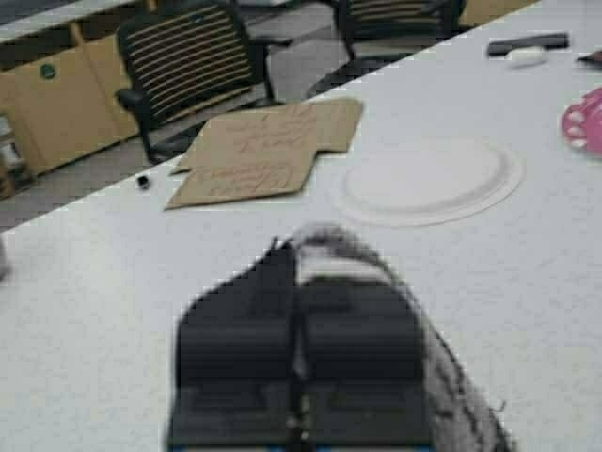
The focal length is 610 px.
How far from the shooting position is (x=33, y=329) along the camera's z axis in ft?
1.84

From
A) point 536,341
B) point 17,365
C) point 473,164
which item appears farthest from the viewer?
point 473,164

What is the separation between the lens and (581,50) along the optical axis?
91.4cm

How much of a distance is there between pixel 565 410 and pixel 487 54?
2.412 feet

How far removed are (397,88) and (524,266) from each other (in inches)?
20.35

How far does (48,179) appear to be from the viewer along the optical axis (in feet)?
11.11

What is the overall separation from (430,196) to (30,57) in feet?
10.57

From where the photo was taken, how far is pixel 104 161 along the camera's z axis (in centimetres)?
340.8

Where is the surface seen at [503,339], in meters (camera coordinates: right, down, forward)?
(0.126, 0.090, 0.420)

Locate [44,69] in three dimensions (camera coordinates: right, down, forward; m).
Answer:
(-1.496, -0.764, 3.264)

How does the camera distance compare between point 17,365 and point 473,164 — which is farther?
point 473,164

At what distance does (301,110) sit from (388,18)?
1.23 metres

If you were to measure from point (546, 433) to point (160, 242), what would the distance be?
1.464 ft

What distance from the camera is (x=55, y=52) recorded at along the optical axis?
328.7 centimetres

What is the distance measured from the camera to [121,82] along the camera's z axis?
349.7 cm

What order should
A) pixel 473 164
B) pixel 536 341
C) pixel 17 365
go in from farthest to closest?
pixel 473 164 > pixel 17 365 > pixel 536 341

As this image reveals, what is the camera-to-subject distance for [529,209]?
0.56 m

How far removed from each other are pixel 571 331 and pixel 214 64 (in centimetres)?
155.1

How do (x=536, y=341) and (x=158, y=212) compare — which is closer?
(x=536, y=341)

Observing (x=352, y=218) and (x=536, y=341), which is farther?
(x=352, y=218)

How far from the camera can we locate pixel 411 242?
21.75 inches

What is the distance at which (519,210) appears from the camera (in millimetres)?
561

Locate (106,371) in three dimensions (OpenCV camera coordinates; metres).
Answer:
(-0.172, 0.129, 0.484)
